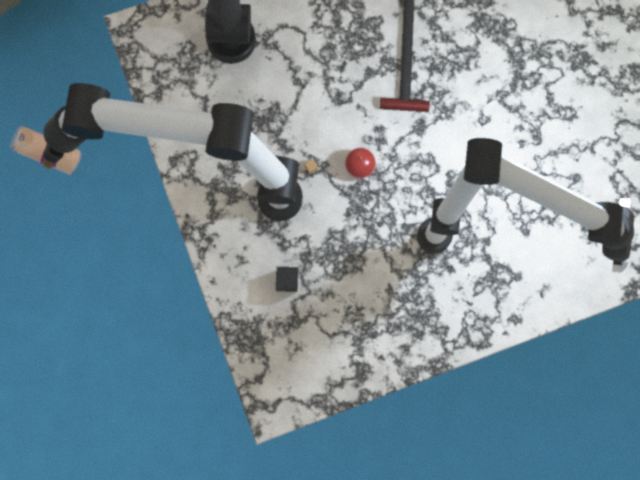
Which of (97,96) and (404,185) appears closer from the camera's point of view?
(97,96)

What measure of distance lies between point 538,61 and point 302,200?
634 mm

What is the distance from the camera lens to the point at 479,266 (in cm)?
220.7

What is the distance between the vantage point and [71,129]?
72.12 inches

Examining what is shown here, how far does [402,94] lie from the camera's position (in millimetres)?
2262

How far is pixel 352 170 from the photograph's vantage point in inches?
86.46

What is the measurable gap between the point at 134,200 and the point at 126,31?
0.69 m

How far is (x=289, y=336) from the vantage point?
2168 millimetres

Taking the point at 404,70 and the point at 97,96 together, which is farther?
the point at 404,70

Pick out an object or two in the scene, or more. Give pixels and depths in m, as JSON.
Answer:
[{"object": "hammer", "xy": [406, 69], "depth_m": 2.272}]

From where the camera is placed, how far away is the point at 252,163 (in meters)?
1.88

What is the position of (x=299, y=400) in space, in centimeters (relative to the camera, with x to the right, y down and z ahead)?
(-4.3, 33.9, 214.0)

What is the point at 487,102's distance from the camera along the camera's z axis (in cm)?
228.6

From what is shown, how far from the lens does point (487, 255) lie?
221.3cm

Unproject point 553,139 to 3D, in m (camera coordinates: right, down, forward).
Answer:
(0.524, -0.226, 2.271)

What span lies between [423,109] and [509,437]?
101.4 centimetres

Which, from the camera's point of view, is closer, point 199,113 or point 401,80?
point 199,113

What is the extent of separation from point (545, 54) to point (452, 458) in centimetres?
111.8
